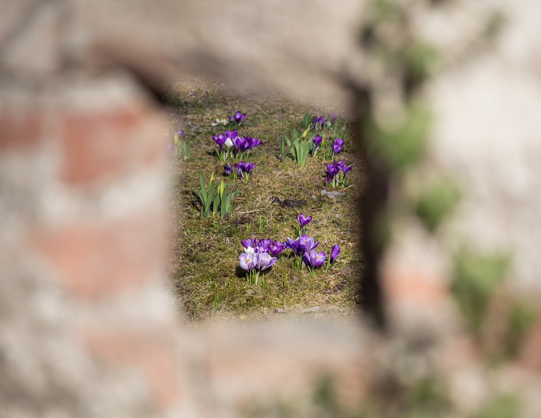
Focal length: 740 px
[request] Does the red brick at 104,255 fall at a range of less than 20 inches from the camera?
[reply] No
[request] how much further is the crocus flower cluster at 310,253 than point 76,46 from the cam
[reply] Roughly 32.5 inches
[request] Depth to point 524,266, please.
[reply] Roughly 31.0 inches
